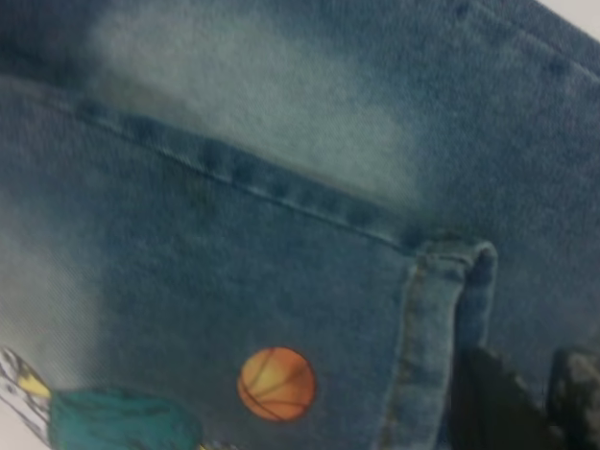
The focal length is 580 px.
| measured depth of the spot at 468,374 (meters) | 0.11 |
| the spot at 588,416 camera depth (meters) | 0.11 |
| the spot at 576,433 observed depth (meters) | 0.11 |
